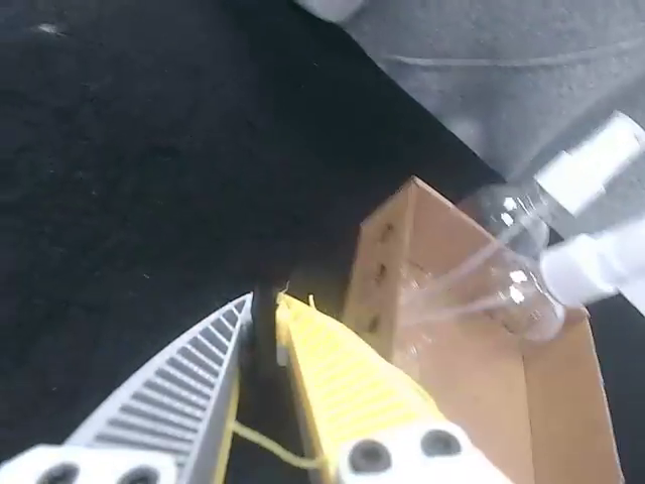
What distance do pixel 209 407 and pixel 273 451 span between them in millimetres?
117

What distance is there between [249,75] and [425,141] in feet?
0.56

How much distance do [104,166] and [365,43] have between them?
11.16 inches

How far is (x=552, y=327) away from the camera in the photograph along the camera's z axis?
0.30 meters

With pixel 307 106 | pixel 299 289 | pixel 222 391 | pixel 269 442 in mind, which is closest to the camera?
pixel 222 391

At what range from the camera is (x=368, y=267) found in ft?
0.83

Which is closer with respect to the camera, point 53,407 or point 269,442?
point 53,407

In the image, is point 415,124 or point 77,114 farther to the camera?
point 415,124

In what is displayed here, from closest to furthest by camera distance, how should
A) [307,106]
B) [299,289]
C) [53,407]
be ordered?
[53,407], [299,289], [307,106]

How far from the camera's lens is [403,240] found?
233 millimetres

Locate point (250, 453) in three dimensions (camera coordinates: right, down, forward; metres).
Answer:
(-0.025, 0.086, 0.186)

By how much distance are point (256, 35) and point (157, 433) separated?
311mm

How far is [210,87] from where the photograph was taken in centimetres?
27.9

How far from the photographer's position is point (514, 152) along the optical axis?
404 mm

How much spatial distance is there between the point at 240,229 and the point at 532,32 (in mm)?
276

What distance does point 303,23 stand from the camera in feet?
1.25

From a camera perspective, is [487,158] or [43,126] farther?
[487,158]

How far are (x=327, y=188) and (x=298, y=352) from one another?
194 mm

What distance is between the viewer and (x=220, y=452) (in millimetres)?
94

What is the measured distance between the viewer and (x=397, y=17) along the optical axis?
14.97 inches

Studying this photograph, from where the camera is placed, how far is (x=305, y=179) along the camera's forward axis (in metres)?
0.29

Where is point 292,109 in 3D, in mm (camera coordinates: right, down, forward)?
(-13, -89, 315)

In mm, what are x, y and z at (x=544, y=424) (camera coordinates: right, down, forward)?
(147, 116, 289)
